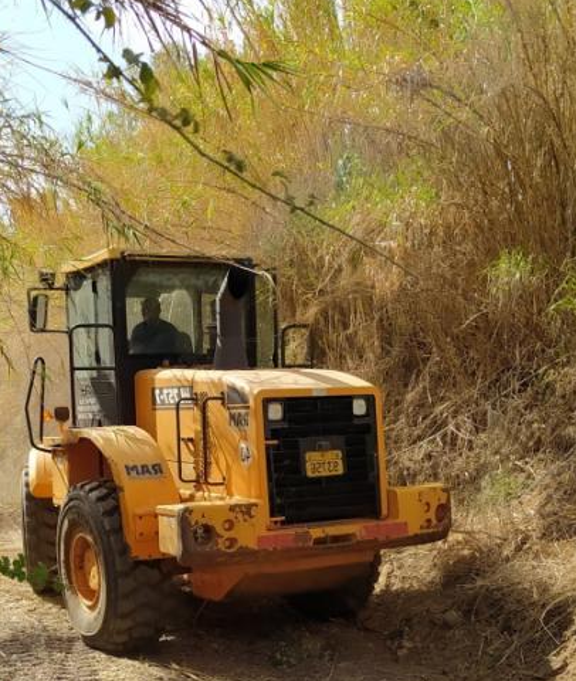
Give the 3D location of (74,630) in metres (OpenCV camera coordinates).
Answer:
(-1.27, 1.72, 6.58)

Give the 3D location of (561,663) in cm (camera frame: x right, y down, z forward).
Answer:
(129, 152, 528)

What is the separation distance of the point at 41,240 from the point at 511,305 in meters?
3.75

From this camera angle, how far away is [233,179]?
8803 millimetres

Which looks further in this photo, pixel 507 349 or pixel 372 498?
pixel 507 349

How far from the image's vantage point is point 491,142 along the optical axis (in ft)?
22.8

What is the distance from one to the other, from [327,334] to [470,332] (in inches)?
55.1

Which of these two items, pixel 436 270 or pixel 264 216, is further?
pixel 264 216

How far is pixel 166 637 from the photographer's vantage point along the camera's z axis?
6492 millimetres

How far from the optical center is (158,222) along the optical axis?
9101 millimetres

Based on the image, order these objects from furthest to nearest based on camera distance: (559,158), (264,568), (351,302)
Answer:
(351,302), (559,158), (264,568)

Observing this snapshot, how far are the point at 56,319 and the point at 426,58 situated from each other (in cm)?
513

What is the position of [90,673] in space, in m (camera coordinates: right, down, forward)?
(-1.00, 1.68, 5.59)

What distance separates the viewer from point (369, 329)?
8257mm

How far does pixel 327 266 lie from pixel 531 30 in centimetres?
254

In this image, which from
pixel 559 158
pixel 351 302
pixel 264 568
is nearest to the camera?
pixel 264 568

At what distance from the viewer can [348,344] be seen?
8.52 m

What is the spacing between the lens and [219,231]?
9334mm

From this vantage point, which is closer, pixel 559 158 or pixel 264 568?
pixel 264 568

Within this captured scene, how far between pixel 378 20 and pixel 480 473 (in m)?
3.01

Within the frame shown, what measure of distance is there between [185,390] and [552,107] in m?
2.63

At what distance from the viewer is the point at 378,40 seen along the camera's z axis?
7.82 meters

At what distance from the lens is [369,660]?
601 cm
